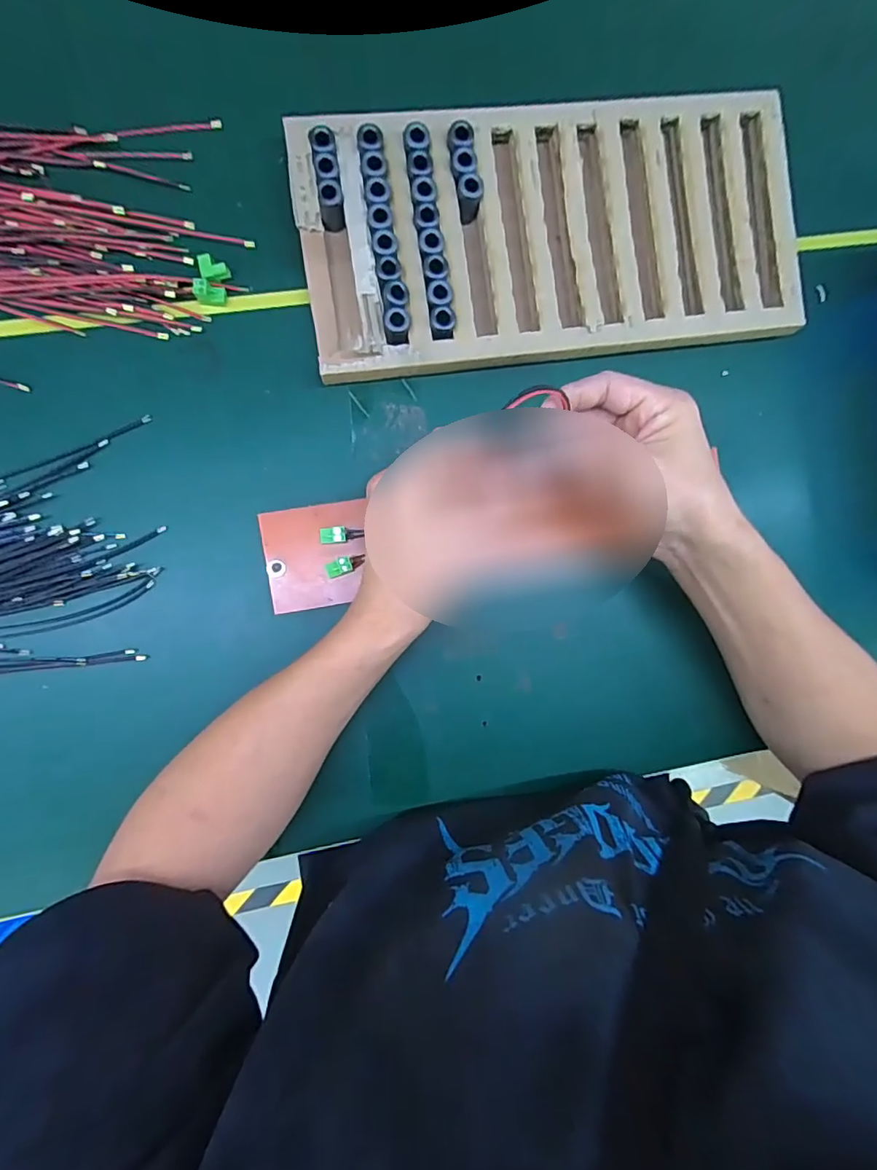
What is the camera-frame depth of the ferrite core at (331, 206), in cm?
35.2
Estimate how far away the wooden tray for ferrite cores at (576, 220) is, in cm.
37.3
